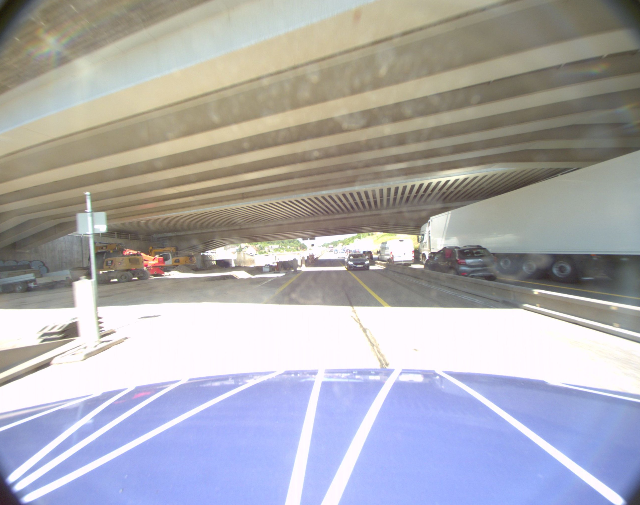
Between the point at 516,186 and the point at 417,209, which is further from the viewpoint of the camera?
the point at 417,209

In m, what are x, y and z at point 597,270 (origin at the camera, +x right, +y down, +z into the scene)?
(8.79, 0.57, 7.11)

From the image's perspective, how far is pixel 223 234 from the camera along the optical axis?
41396mm

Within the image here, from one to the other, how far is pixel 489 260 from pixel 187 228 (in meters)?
39.2

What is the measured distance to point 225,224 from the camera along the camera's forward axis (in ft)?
113

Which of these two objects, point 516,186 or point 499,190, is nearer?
point 516,186

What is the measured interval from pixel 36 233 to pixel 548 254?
34.1 meters

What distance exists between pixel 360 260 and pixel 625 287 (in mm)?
13432

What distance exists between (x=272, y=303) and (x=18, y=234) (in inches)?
1057

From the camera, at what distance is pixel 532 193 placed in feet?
30.6

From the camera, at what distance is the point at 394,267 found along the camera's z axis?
53.0 ft

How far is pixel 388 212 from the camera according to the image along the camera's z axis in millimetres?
32033

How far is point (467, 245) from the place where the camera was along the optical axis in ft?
45.2

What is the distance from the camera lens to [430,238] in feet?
62.7

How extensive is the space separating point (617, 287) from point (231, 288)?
617 inches

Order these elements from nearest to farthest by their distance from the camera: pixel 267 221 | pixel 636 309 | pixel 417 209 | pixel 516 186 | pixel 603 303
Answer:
pixel 636 309
pixel 603 303
pixel 516 186
pixel 417 209
pixel 267 221

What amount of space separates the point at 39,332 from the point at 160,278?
19924 mm

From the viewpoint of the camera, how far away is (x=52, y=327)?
6776 millimetres

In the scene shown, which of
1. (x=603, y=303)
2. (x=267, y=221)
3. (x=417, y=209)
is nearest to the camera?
(x=603, y=303)

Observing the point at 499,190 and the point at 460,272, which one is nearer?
the point at 460,272

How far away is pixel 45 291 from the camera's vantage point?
18.5 m

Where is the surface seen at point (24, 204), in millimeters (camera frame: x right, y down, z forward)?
(-16601, -2676, 12825)

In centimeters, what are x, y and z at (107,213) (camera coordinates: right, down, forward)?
(-1509, -275, 1616)
